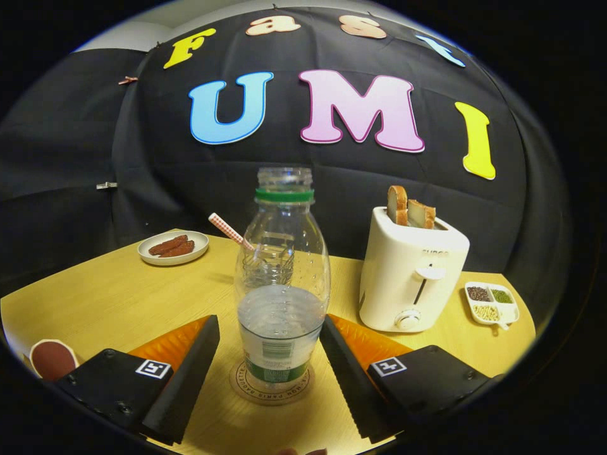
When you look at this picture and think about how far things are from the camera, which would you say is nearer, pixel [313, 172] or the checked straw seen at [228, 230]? The checked straw seen at [228, 230]
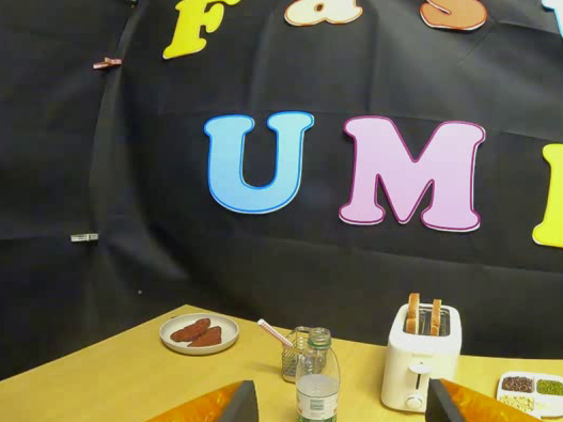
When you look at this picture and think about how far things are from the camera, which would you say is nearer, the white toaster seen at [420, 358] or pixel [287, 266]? The white toaster seen at [420, 358]
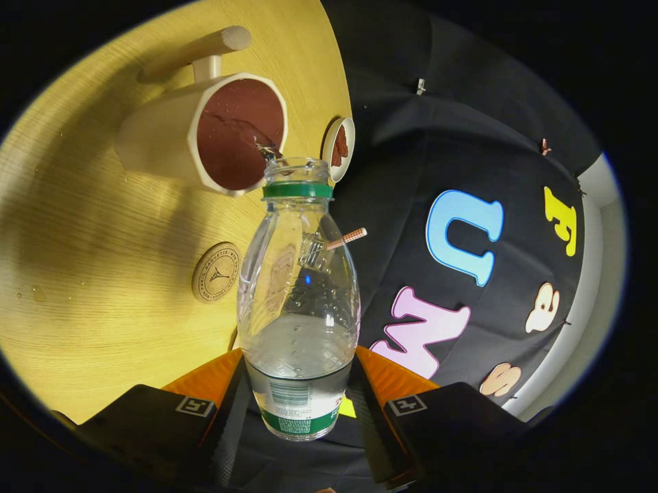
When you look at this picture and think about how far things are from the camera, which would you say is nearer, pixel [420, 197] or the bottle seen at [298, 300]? The bottle seen at [298, 300]
